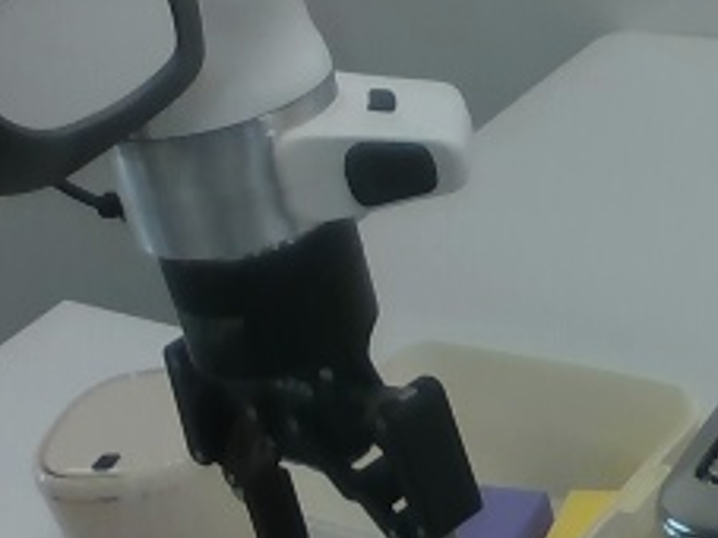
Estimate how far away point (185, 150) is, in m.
0.66
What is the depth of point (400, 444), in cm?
70.5
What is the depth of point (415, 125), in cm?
67.9
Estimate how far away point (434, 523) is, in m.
0.72
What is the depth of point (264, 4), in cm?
65.4
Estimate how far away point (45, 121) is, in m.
0.59
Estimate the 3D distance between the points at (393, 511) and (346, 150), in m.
0.14
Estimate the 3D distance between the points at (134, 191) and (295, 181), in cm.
5.9
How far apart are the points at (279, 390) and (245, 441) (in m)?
0.04
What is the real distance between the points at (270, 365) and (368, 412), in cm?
4.2
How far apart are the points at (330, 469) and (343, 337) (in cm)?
5.6
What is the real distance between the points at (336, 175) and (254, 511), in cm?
18.9
